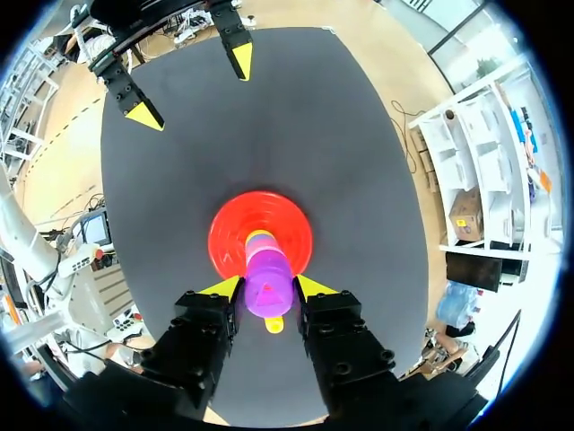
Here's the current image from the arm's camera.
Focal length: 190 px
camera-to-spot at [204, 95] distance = 30.8 cm
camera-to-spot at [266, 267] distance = 10.5 cm
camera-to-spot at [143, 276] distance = 28.6 cm
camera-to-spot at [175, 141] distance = 30.0 cm
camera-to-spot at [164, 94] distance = 29.6 cm
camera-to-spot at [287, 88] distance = 32.8 cm
